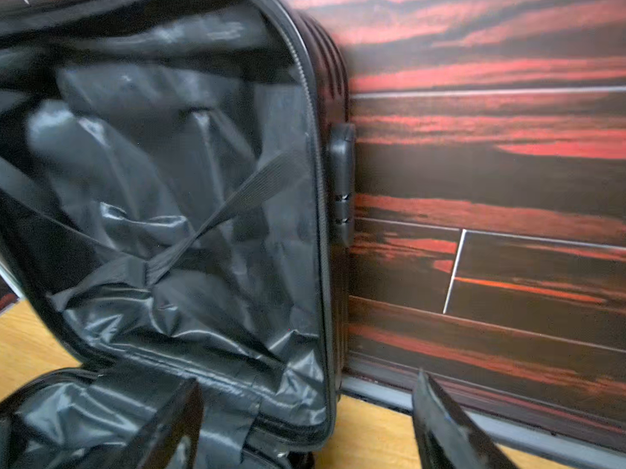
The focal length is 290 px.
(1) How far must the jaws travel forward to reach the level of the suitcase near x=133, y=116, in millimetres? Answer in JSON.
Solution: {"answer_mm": 226}
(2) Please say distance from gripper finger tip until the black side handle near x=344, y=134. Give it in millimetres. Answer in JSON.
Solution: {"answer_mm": 137}
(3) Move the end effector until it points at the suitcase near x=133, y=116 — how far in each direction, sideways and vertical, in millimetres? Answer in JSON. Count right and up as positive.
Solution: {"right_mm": -156, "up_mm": 55}
